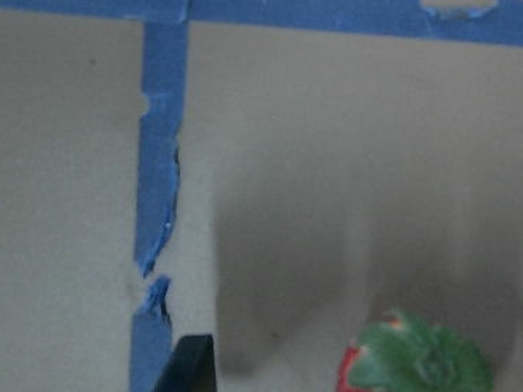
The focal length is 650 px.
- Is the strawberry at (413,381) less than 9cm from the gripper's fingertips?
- yes
